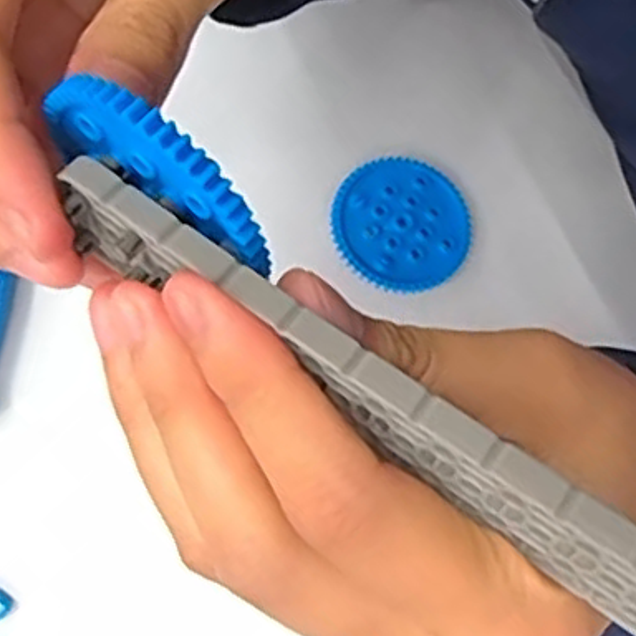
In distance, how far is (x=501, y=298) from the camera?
0.34 m

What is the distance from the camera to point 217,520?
157mm

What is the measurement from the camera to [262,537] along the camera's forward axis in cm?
15.5

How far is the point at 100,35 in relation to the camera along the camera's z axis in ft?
0.60

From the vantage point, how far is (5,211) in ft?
0.53

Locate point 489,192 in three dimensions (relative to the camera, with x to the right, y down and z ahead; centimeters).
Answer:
(6.4, -4.7, 35.7)

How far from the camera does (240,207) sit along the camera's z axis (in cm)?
16.4

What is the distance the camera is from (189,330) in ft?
0.51

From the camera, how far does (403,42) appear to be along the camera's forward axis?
36.8 centimetres

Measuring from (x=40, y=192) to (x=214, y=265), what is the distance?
33 mm

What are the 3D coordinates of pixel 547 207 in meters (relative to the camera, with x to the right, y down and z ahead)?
(0.085, -0.041, 0.353)

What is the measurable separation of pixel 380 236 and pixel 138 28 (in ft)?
0.56

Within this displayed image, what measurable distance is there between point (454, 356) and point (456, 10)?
233 mm

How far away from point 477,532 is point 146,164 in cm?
8.4

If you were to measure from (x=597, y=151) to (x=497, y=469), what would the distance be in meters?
0.24

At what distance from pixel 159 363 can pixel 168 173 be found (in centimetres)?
3.3

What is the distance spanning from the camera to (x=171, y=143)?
0.530 feet

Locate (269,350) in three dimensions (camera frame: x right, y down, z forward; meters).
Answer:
(-0.008, 0.005, 0.152)
